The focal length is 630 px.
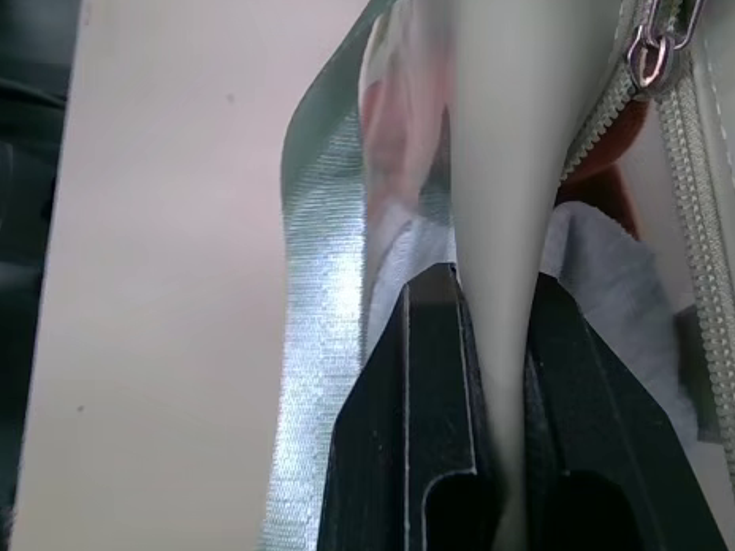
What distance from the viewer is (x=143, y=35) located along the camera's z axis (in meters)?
0.235

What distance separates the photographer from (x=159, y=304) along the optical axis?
0.213 m

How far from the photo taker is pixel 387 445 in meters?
0.061

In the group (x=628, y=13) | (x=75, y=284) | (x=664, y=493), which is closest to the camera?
(x=664, y=493)

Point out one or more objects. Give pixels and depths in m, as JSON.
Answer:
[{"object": "zipper", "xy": [681, 178], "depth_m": 0.081}]

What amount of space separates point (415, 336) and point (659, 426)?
0.087 feet

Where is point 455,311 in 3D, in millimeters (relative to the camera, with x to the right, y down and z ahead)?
(10, 4, 72)

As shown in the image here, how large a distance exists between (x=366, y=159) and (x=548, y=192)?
0.067 metres

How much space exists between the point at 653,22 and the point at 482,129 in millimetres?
28

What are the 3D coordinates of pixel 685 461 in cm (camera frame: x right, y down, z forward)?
(3.1, 1.8, 5.9)

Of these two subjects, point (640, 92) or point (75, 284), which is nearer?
point (640, 92)

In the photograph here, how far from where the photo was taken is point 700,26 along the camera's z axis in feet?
0.263

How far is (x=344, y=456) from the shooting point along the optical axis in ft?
0.200

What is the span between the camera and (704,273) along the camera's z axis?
78 millimetres

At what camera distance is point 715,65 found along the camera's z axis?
8.0cm

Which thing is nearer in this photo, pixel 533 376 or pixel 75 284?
pixel 533 376

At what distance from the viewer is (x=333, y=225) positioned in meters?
0.135
